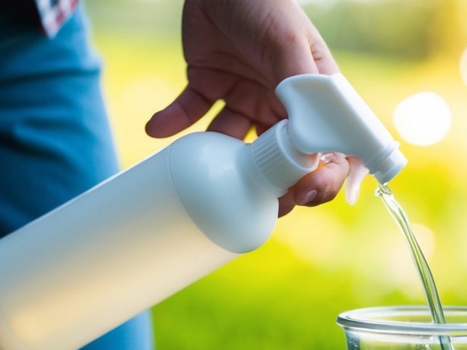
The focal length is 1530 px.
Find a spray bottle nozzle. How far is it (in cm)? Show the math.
Pixel: (338, 123)
Edge pixels: (281, 81), (401, 168)
Size in the image = sqrt((401 - 281)^2 + (168 - 81)^2) = 148 px
Real size: about 7.4 cm
Distance from the camera = focal length * real size / size in the image = 1530 * 7.4 / 148 = 76.5 cm
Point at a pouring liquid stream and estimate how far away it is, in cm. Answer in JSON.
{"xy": [435, 312], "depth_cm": 81.7}
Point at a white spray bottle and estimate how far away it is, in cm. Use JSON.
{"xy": [164, 224], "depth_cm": 77.5}
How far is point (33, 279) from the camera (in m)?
0.792
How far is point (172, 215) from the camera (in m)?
0.773
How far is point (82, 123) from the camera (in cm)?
105.1
